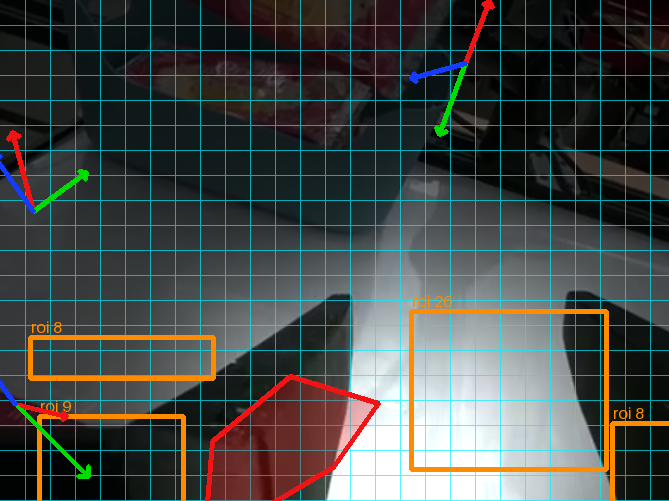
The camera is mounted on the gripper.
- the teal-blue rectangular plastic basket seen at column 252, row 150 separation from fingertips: 287 mm
